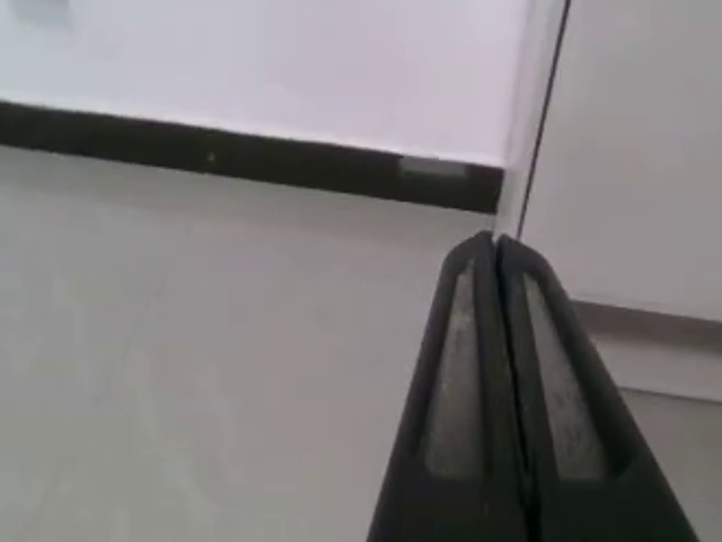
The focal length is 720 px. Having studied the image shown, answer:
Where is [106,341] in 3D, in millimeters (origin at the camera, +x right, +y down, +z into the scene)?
(-253, 71, 738)

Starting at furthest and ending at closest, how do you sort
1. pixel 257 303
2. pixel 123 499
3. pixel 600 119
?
pixel 257 303
pixel 123 499
pixel 600 119

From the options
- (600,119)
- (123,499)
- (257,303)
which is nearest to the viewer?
(600,119)

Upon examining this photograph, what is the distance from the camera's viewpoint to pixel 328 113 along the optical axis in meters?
0.826

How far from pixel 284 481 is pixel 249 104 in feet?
1.414

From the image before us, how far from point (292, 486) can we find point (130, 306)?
0.272 m

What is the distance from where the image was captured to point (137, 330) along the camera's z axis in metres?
0.748

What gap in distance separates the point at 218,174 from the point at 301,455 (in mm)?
398

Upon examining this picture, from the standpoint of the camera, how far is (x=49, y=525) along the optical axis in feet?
2.010

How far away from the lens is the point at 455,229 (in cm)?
84.6

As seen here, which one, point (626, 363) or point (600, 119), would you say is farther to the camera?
point (626, 363)

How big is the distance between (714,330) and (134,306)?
1.988 ft

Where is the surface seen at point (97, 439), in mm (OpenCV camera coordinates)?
(-237, 153, 664)

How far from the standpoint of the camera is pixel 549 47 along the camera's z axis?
45.7 centimetres

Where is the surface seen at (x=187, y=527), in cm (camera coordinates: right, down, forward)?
(-14.5, 21.6, 60.6)

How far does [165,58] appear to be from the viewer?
0.817 m

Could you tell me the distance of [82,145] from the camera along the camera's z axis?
2.990 ft

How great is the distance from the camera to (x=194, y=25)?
78.4cm

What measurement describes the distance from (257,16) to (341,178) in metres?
0.208

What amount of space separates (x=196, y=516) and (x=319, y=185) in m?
0.425

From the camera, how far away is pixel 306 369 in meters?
0.714

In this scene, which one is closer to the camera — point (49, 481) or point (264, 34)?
point (49, 481)

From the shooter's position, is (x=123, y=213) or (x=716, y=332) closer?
(x=716, y=332)
